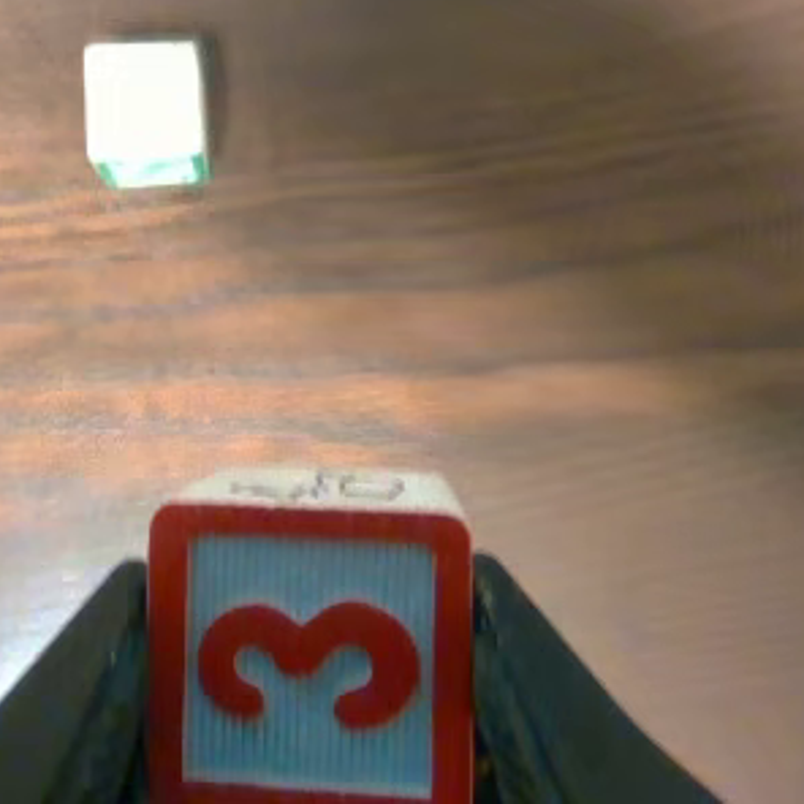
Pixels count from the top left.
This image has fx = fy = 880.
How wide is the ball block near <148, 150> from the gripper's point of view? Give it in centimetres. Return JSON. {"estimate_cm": 3.1}
